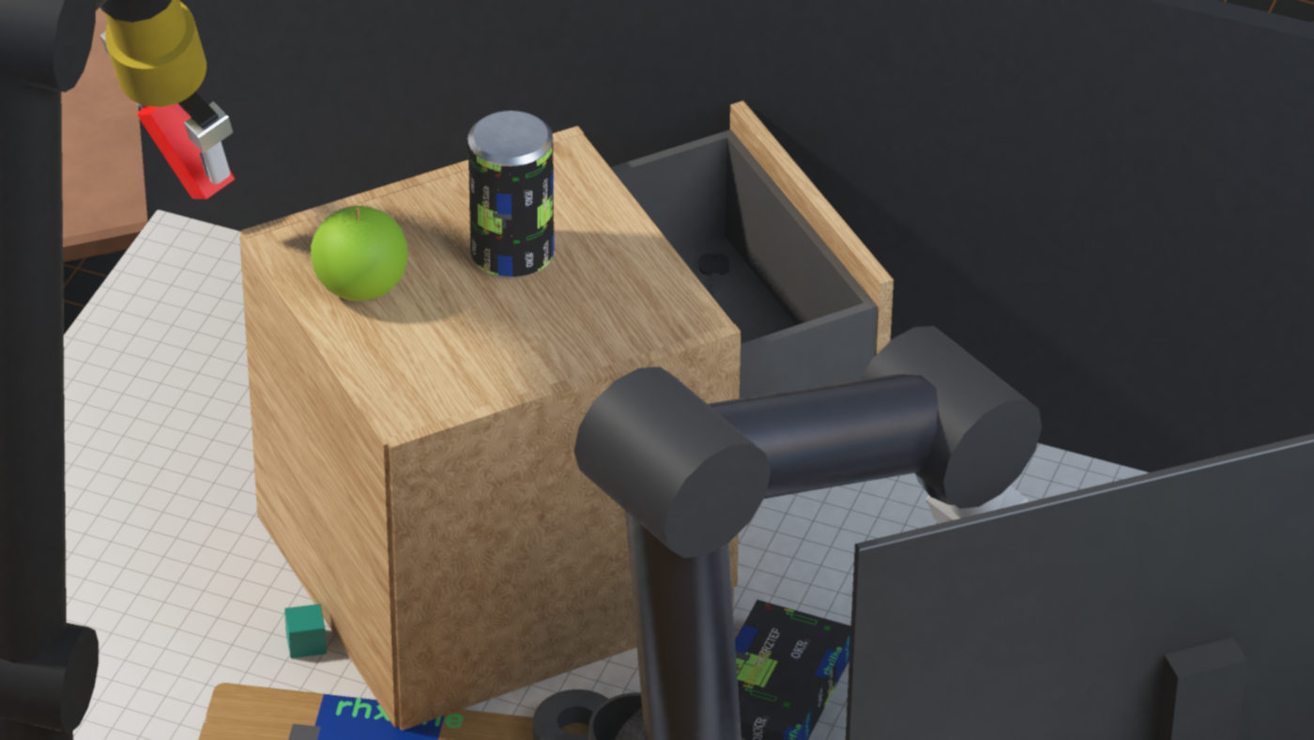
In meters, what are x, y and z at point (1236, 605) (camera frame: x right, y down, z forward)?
(0.423, 0.171, 3.503)

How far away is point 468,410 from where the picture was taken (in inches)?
144.20

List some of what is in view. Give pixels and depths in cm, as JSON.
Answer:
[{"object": "can", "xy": [511, 193], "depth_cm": 371.7}]

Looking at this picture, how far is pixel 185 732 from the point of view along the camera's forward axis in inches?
150.80

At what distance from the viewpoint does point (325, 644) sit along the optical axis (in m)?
3.89

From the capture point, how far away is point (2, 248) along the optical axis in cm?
343.1

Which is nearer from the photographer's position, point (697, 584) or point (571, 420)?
point (697, 584)

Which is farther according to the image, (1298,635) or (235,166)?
(235,166)

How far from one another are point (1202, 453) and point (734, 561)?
42.6cm

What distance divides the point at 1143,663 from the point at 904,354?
0.955 feet

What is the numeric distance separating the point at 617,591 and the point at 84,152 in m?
1.05

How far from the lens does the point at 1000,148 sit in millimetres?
3906

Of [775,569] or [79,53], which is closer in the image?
[79,53]

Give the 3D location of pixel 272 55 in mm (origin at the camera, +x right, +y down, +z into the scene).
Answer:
(-332, -271, 4147)

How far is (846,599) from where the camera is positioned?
395.0cm

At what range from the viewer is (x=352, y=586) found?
3.82 metres

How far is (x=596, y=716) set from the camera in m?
3.71

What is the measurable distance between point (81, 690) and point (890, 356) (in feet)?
2.25
